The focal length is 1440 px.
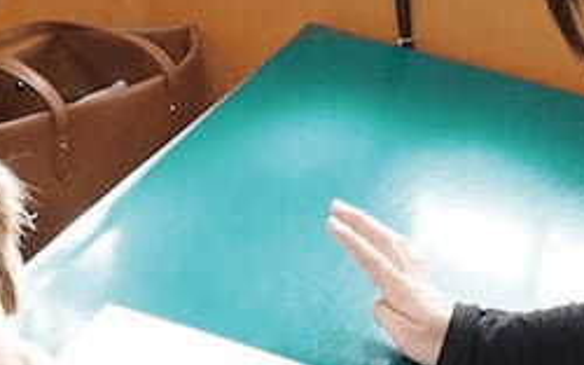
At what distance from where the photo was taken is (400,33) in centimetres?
222

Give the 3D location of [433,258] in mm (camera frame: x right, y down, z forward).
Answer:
(161, 87, 1649)

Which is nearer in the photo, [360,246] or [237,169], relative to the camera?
[360,246]

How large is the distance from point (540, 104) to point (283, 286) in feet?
2.09

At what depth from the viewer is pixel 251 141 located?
1.88m

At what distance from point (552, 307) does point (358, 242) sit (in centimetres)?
21

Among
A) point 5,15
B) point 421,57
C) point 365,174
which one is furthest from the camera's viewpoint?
point 5,15

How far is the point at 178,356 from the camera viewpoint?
145cm

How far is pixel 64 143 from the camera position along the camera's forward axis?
6.93 feet

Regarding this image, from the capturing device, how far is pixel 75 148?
2.13 metres

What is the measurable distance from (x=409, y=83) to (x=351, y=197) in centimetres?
37

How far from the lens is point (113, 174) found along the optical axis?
7.24ft

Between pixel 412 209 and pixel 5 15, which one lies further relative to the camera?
pixel 5 15

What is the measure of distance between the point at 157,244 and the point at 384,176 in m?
0.34

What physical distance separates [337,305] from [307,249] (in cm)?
12

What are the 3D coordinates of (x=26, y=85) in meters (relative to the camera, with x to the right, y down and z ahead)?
(-0.41, -0.15, 2.22)

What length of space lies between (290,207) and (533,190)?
312mm

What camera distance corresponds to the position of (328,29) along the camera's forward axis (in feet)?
7.37

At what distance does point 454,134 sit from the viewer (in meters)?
1.94

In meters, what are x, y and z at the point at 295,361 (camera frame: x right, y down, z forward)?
(0.00, 0.18, 1.46)

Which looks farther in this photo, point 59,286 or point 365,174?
point 365,174

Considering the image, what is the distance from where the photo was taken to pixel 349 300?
1.57 metres

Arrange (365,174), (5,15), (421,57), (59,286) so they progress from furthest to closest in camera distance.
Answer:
(5,15)
(421,57)
(365,174)
(59,286)
